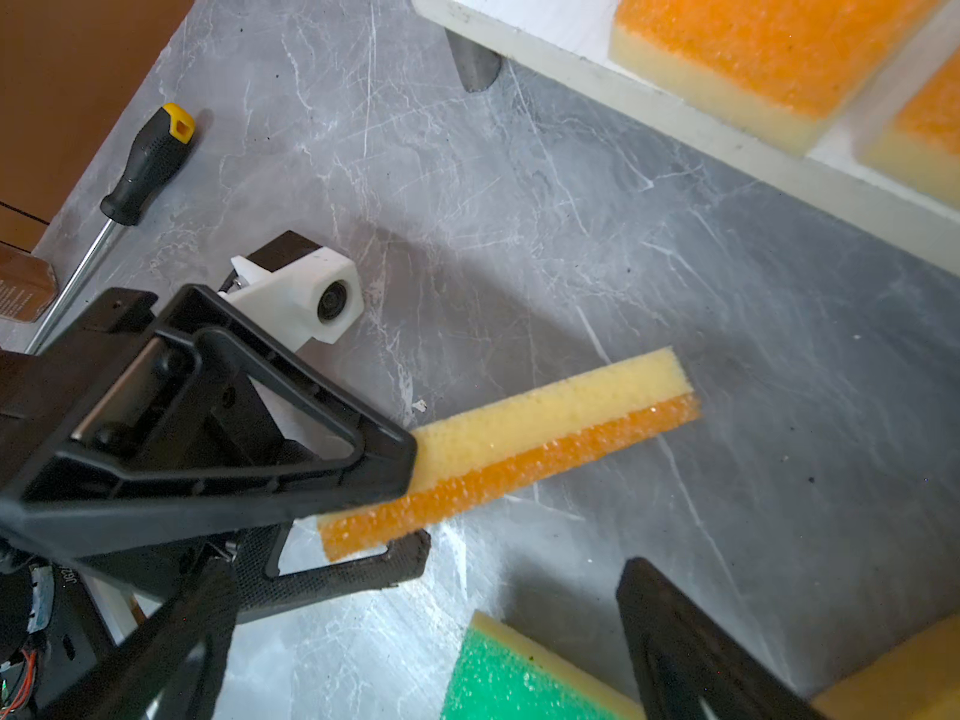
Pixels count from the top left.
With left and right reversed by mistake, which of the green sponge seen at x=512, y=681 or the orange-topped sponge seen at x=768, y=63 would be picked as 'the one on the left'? The orange-topped sponge.
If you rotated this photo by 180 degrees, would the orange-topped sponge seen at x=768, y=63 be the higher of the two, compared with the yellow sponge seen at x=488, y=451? No.
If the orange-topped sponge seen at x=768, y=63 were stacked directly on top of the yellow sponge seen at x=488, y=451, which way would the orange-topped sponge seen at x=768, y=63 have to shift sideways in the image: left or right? Left.
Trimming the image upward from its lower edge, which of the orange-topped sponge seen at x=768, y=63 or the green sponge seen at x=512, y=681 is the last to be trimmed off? The orange-topped sponge.
